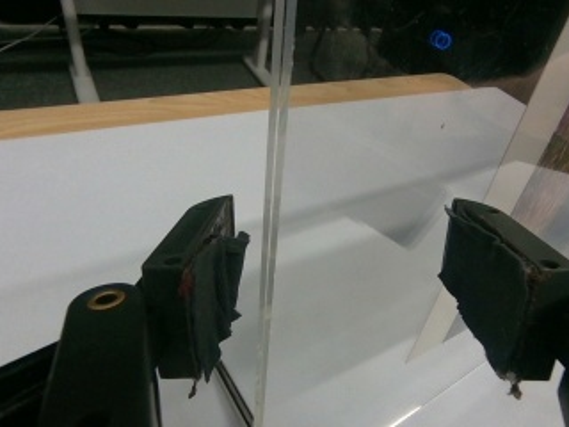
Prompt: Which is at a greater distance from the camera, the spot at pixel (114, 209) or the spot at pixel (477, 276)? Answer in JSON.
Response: {"answer": "spot at pixel (114, 209)"}

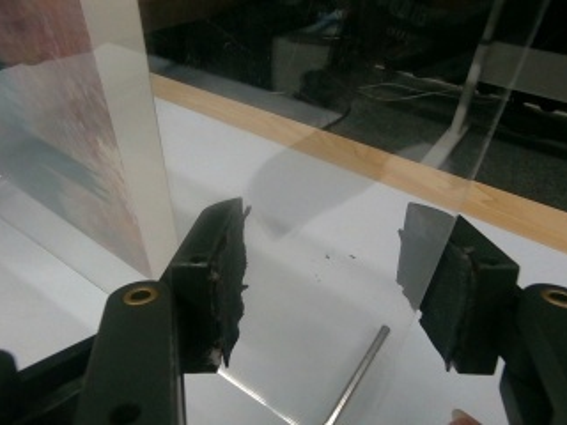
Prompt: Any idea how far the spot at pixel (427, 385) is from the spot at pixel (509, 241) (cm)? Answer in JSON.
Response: {"answer_cm": 14.0}

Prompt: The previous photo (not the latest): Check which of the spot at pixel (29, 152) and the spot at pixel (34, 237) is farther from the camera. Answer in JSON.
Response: {"answer": "spot at pixel (29, 152)"}

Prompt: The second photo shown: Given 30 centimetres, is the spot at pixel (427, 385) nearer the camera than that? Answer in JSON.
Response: {"answer": true}

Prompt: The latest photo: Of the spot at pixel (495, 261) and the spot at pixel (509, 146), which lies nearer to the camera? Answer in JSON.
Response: {"answer": "spot at pixel (495, 261)"}

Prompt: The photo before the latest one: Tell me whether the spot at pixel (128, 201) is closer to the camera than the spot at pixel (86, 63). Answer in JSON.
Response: {"answer": true}

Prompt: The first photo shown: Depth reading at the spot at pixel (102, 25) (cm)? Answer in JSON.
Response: {"answer_cm": 187.2}

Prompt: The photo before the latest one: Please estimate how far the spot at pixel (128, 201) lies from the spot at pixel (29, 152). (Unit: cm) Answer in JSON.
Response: {"answer_cm": 9.2}

